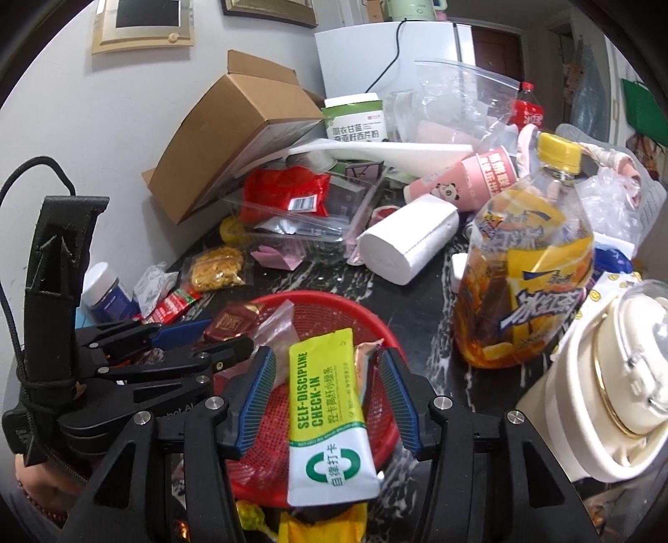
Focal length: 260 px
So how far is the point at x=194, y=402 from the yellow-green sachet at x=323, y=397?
84mm

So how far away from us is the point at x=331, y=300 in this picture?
223mm

